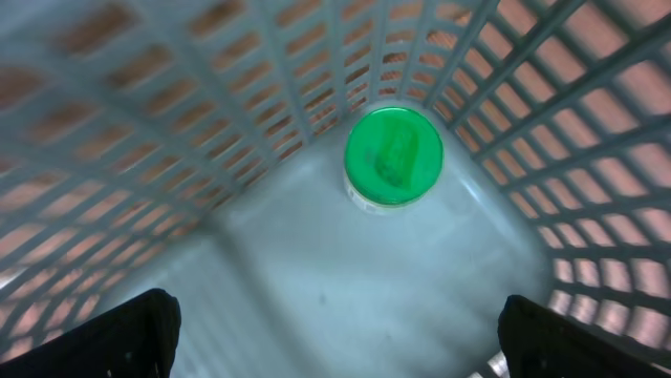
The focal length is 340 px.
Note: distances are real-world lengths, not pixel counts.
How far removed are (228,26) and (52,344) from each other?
12.2 centimetres

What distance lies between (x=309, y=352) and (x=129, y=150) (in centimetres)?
21.0

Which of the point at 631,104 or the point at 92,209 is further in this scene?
the point at 92,209

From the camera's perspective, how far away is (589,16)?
0.486ft

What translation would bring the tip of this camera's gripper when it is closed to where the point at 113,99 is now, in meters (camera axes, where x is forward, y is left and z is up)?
(0.039, 0.088, 0.070)

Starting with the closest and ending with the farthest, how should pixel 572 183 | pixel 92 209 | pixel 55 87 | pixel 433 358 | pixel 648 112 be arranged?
pixel 55 87
pixel 648 112
pixel 92 209
pixel 572 183
pixel 433 358

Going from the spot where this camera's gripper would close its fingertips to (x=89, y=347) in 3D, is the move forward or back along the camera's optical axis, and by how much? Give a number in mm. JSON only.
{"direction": "back", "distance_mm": 30}

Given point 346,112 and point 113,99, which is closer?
point 113,99

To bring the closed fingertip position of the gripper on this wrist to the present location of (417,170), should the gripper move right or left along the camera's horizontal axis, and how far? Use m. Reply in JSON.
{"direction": "right", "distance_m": 0.054}

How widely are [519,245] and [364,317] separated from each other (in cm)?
14.7

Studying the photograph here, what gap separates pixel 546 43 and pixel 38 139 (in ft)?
0.76

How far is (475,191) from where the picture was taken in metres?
0.30

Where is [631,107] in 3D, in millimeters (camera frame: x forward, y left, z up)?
(157, -138, 39)

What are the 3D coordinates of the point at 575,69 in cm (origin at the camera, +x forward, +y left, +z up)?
(16.9, -11.9, 6.0)

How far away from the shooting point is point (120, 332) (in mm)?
73

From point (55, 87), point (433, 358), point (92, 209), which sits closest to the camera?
point (55, 87)

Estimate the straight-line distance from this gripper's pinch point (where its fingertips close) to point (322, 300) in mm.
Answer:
205

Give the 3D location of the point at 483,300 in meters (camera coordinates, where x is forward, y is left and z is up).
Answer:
(0.287, -0.124, -0.094)

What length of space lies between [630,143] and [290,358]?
0.894 ft

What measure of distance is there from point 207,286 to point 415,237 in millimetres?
186

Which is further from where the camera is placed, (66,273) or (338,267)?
(338,267)

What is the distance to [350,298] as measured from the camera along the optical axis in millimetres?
291

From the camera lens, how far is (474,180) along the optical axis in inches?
11.83

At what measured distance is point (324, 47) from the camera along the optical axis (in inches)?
7.50

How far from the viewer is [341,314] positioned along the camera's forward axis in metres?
0.29

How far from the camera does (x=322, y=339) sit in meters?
0.28

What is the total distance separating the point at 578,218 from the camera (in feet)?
0.75
